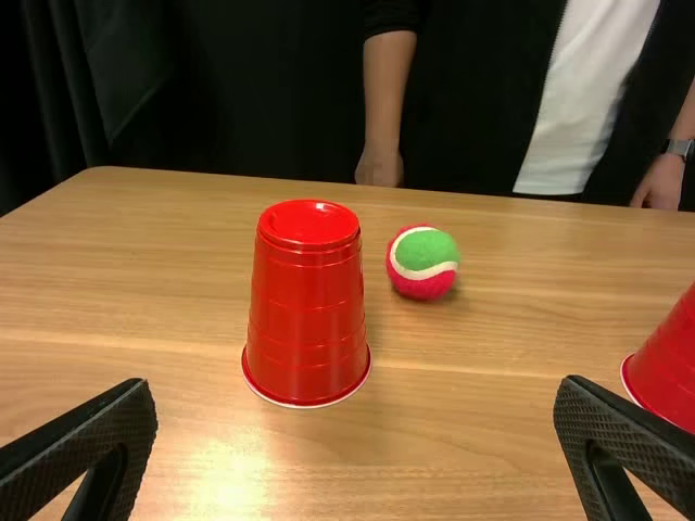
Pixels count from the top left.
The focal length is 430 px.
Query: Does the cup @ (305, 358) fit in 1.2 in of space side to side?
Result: No
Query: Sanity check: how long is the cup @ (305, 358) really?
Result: 5.3 in
